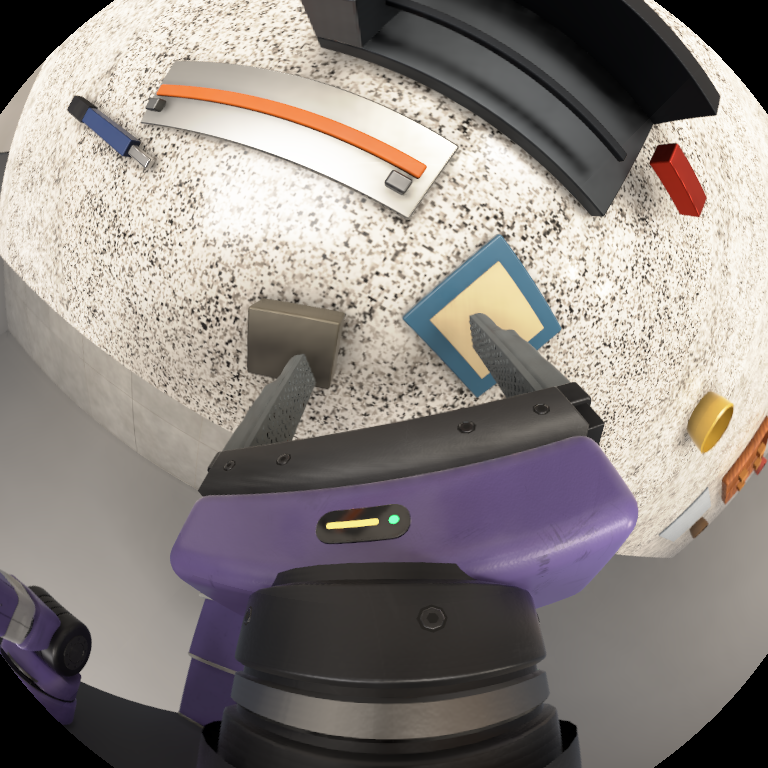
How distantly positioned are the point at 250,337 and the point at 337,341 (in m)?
0.067

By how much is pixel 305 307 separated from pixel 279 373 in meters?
0.055

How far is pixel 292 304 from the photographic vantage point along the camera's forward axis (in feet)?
0.669

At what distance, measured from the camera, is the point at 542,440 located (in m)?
0.057

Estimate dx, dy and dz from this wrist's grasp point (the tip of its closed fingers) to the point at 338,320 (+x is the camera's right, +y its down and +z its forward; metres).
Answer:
(-0.035, -0.022, 0.008)

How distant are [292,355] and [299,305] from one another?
3.9 centimetres

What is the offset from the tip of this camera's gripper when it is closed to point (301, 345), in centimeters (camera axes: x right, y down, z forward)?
(-6.3, -0.5, 1.3)

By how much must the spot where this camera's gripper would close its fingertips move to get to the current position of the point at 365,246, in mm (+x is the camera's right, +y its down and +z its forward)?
(-16, -77, 4)

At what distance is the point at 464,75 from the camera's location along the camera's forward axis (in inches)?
4.07

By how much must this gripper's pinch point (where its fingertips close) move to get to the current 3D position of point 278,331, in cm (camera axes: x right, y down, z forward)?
(-7.9, -1.6, 0.8)

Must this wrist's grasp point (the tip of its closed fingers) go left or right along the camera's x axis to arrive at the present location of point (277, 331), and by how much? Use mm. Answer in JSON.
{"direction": "left", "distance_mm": 80}

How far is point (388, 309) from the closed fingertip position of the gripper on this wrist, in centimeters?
4.5

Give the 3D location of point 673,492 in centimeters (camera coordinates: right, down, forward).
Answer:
(69.5, 26.0, 38.4)

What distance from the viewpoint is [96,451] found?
4.496 feet

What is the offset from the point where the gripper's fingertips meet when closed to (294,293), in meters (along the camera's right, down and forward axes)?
(-0.073, -0.048, 0.021)

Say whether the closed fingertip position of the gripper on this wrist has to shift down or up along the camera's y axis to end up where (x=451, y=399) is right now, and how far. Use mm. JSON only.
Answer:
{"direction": "down", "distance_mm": 36}

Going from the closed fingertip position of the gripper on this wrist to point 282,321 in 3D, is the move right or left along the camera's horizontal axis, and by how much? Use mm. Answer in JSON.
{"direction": "left", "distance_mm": 75}

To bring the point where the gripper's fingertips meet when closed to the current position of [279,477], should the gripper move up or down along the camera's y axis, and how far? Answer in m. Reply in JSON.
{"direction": "down", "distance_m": 0.047}

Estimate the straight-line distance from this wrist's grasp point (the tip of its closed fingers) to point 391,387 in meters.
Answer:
0.067

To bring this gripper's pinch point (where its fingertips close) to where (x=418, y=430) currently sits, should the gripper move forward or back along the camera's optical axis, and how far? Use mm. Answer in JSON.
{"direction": "back", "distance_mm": 113}
